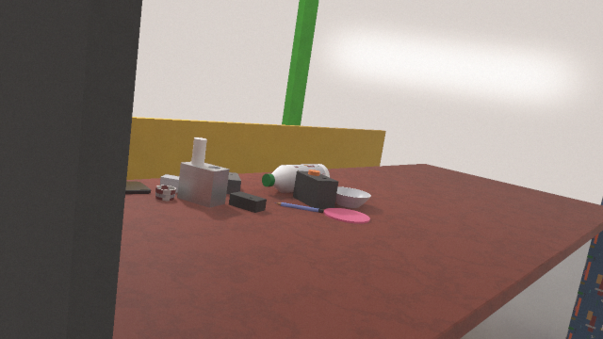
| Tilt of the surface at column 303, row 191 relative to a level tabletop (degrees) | 90° |
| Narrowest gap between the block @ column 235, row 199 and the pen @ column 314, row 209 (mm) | 55 mm |
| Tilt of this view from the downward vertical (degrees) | 80° |
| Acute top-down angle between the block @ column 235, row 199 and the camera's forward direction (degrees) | 62° |
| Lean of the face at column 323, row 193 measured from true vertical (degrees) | 0° |
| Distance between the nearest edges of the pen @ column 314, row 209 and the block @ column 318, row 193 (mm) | 19 mm |
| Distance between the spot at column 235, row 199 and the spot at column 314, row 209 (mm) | 168 mm |
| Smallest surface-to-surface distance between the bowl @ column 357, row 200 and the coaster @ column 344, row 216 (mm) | 23 mm |
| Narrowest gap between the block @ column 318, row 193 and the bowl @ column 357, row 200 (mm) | 11 mm |
